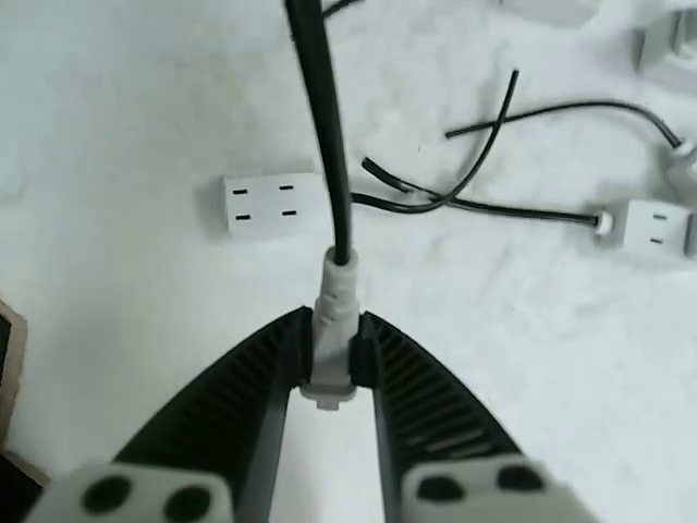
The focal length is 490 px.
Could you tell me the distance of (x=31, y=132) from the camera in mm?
244

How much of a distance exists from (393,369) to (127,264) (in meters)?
0.18

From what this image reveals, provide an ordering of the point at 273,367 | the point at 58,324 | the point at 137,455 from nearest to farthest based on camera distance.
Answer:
1. the point at 137,455
2. the point at 273,367
3. the point at 58,324

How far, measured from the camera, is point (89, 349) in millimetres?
241

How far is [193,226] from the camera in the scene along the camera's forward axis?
9.75 inches

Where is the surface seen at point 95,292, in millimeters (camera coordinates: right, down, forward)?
(-121, 18, 243)

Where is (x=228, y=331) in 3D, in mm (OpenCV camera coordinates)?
(-57, 38, 246)

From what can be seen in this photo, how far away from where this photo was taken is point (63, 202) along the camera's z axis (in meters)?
0.24

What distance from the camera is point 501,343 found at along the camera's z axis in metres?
0.25

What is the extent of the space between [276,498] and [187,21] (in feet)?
0.80

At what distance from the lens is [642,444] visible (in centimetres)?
25.4

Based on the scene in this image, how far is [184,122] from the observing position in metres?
0.25

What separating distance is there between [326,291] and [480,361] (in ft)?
0.52

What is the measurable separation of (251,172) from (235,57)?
2.35 inches

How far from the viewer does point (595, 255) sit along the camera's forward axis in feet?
0.85

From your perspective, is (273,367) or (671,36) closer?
(273,367)

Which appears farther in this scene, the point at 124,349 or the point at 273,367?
the point at 124,349

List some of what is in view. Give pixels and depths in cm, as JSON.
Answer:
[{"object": "pale two-prong plug", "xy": [333, 328], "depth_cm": 12.5}, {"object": "white outlet socket block", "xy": [272, 203], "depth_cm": 24.0}]
